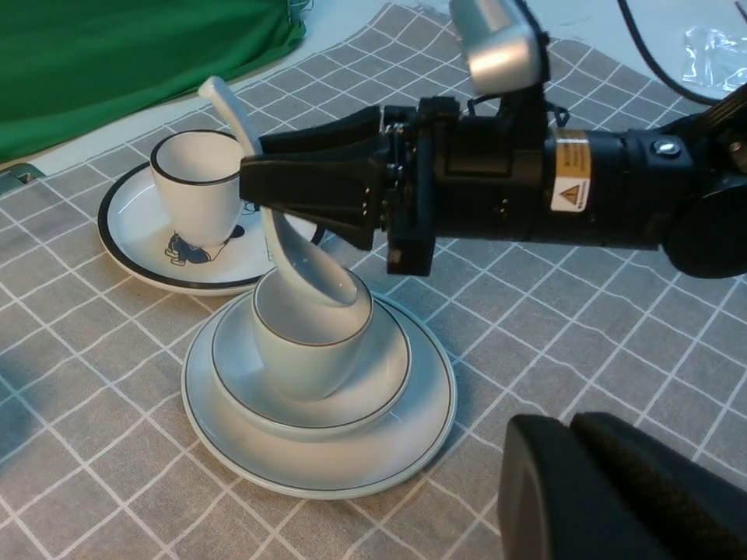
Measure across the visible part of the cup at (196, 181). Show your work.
Physical size ≈ 9.3 cm
Opposite edges: (196, 130), (196, 246)
Apparent size = 246 − 130 = 116 px
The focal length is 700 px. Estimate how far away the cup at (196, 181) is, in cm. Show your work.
Distance from the camera = focal length × physical size ÷ apparent size = 700 × 9.3 ÷ 116 = 56.1 cm
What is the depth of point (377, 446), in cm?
44.5
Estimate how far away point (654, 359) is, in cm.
51.7
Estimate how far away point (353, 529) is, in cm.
40.8
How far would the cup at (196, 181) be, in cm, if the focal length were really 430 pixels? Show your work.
Distance from the camera = focal length × physical size ÷ apparent size = 430 × 9.3 ÷ 116 = 34.5 cm
